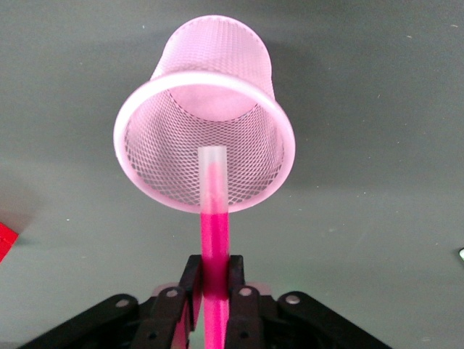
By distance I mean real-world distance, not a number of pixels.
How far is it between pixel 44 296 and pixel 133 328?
20.41 inches

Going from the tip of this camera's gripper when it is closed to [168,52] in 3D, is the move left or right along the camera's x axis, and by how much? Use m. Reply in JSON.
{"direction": "left", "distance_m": 0.028}

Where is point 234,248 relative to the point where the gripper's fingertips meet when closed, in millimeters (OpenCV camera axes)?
(11, 33, 215)

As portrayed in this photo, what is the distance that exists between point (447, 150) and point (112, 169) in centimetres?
32.1

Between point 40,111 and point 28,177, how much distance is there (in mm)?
93

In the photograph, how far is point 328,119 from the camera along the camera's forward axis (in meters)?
0.238

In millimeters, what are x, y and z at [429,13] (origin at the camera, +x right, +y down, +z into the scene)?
(127, -106, 181)

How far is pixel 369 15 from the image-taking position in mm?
182

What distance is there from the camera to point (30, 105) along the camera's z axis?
232mm

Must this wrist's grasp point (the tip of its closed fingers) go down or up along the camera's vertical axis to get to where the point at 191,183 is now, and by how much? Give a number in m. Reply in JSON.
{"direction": "up", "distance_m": 0.058}

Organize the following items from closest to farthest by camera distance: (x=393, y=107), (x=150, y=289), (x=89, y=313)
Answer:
(x=89, y=313), (x=393, y=107), (x=150, y=289)

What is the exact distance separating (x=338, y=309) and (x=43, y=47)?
0.574 meters

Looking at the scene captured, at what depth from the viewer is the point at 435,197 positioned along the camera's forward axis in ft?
0.993

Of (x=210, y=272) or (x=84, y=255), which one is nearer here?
(x=210, y=272)

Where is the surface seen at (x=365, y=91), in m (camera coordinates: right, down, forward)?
(0.103, -0.068, 0.219)

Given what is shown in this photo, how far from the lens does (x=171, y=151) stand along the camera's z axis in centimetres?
19.2

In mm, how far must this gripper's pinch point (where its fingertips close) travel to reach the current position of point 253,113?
127

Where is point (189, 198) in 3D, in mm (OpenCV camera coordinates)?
(-28, 13, 175)

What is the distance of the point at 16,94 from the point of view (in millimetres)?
225

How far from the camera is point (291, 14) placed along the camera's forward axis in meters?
0.183

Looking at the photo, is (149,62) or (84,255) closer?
(149,62)

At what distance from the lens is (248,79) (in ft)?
0.404

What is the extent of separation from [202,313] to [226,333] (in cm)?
41.7

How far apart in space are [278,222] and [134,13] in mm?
253

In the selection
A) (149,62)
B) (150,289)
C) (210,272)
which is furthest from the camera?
(150,289)

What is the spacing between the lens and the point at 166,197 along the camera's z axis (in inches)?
6.57

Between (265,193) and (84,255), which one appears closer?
(265,193)
